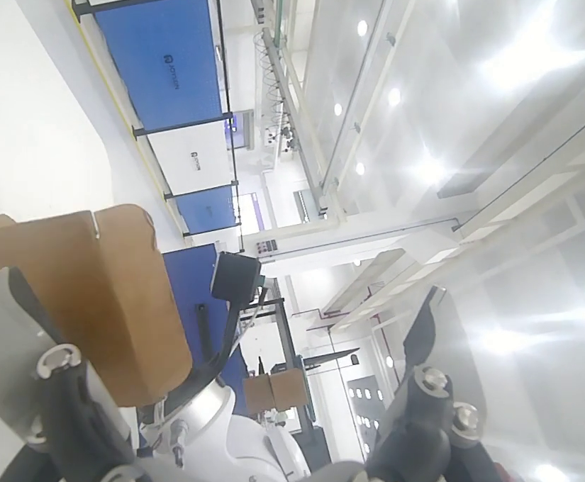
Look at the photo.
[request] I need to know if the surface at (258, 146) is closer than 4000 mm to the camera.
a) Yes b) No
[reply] b) No
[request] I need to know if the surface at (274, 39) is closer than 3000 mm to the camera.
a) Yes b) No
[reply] b) No
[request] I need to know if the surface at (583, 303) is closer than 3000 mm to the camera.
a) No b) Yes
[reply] a) No
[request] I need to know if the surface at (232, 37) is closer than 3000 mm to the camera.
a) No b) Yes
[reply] a) No
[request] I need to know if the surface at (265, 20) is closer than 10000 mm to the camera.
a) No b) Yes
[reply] b) Yes
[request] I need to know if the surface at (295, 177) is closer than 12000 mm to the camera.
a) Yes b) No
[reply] a) Yes
